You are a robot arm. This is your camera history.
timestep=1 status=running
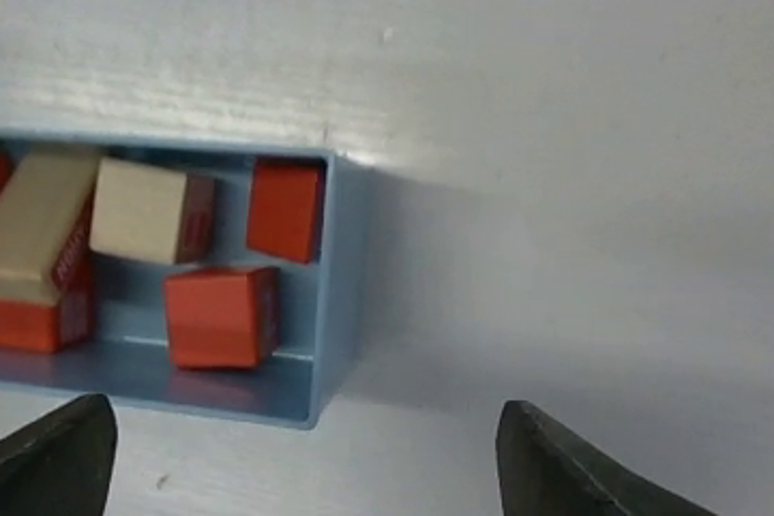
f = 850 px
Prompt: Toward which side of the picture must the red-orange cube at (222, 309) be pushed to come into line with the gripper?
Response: Right.

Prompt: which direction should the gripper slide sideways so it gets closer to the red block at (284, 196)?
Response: Left.

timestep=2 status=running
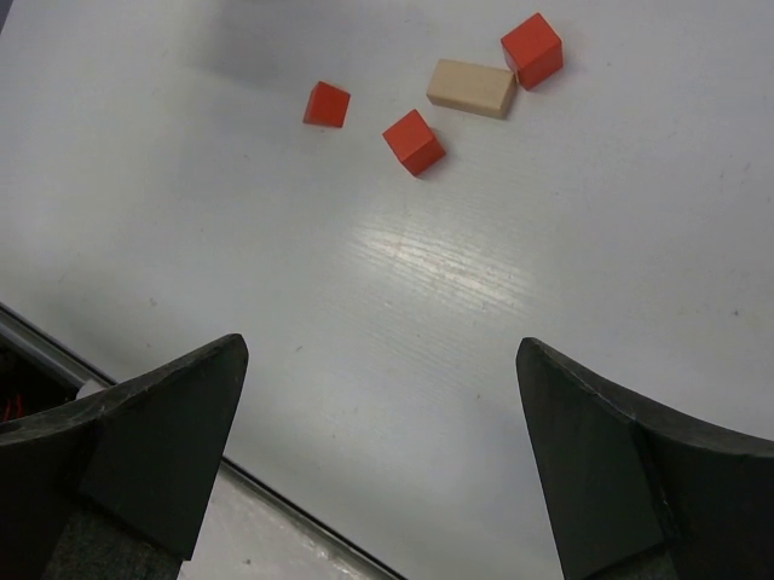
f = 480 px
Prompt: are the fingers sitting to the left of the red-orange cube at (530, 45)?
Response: Yes.

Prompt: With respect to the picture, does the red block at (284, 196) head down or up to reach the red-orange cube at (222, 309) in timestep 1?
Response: Down.

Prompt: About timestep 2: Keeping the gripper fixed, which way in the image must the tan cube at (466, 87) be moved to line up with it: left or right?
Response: Left.

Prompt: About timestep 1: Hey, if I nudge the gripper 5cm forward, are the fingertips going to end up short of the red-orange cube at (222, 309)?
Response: Yes.

